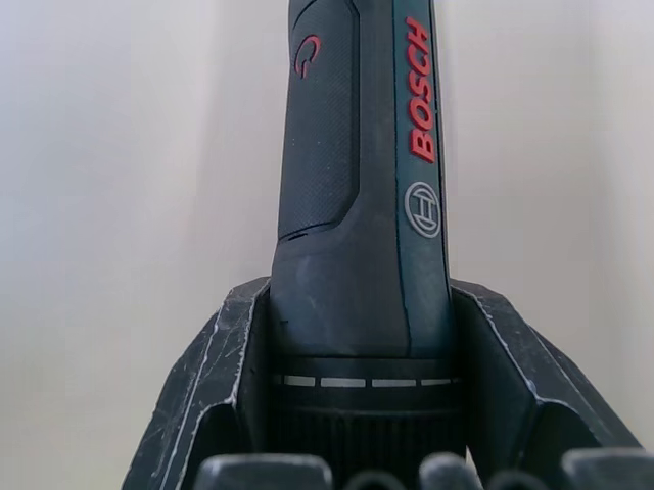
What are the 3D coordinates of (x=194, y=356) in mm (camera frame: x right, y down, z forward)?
(-21, 18, 65)

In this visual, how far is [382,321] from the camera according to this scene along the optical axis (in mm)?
69

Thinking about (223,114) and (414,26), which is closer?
(414,26)

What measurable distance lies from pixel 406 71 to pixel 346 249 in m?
0.040

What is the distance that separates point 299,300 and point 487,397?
3.6cm

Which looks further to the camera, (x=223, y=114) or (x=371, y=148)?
(x=223, y=114)

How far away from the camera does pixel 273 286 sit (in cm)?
8.0

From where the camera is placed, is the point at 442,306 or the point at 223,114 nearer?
the point at 442,306

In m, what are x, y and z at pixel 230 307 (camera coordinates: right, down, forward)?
(-0.018, 0.012, 0.073)

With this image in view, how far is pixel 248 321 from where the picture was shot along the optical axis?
0.070 meters

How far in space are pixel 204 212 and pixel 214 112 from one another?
36 millimetres

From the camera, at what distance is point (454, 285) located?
8.3cm

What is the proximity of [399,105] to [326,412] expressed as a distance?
0.196 ft

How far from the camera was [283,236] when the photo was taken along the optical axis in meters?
0.083

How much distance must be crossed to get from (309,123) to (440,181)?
0.099 feet

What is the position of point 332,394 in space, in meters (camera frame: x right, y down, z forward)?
(0.001, 0.026, 0.068)

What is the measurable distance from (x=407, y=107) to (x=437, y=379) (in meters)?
0.053

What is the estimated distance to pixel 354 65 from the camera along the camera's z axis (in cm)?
8.3

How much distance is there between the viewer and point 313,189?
3.17 inches

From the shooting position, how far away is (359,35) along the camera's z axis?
8.4cm

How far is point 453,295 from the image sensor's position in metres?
0.081
